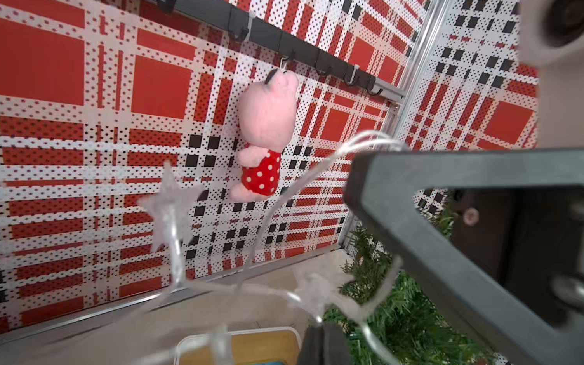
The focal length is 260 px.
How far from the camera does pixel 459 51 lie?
59.7 cm

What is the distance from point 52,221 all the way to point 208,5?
0.34 m

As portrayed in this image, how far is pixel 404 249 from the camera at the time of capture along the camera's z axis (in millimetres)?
65

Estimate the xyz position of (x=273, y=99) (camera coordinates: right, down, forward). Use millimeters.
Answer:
(-23, -109, 382)

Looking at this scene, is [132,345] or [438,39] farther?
[438,39]

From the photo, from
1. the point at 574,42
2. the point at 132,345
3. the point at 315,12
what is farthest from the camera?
the point at 315,12

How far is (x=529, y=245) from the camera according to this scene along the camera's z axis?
0.253ft

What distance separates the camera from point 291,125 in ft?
1.36

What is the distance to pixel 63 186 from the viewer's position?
382mm

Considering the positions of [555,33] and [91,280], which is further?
[91,280]

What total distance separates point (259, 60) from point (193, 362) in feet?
1.39

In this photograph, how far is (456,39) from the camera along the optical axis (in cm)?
60.3

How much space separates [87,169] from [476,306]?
18.05 inches

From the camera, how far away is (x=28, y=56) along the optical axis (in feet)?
1.00

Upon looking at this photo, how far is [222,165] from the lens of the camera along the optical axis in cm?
50.4

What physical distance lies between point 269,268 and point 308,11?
50.9cm

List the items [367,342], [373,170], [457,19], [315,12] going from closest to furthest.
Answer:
1. [373,170]
2. [367,342]
3. [315,12]
4. [457,19]

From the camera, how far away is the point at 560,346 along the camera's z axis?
5.8 cm

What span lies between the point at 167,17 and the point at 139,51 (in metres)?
0.05

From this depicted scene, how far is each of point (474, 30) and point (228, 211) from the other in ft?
2.22

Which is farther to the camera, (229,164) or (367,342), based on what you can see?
(229,164)

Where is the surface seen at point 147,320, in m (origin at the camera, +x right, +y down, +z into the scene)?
(-0.234, 0.213, 0.455)

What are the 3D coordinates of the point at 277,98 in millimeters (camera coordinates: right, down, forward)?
(-19, -112, 383)
